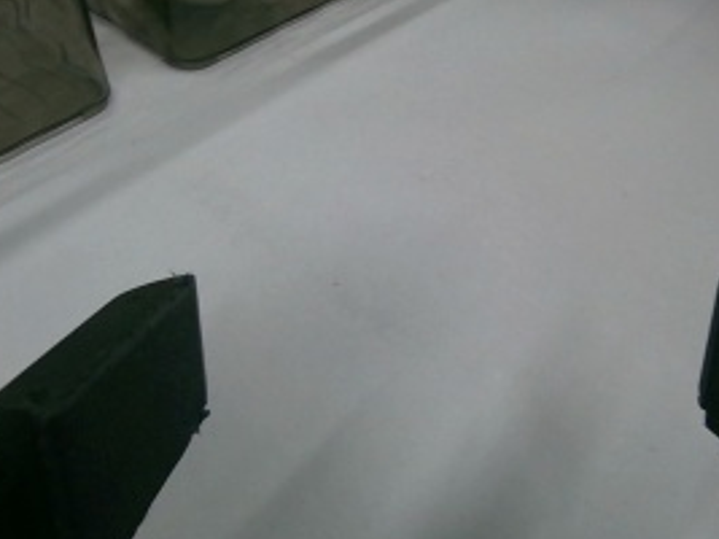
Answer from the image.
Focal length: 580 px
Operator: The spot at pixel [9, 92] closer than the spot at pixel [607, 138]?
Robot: yes
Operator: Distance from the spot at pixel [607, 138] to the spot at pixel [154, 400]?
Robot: 18.9 centimeters
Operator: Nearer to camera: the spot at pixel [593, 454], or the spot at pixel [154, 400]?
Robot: the spot at pixel [154, 400]
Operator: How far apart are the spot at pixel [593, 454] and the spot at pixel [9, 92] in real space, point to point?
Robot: 18.0 centimeters
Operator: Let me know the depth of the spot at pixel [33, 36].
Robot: 16.2 centimeters
